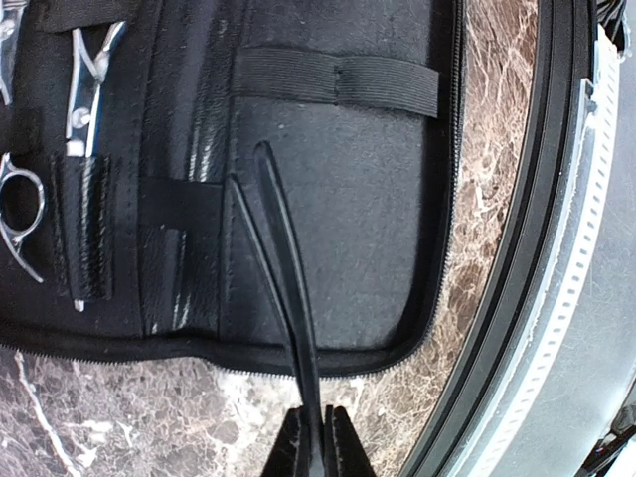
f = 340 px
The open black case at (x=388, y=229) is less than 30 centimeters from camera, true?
Yep
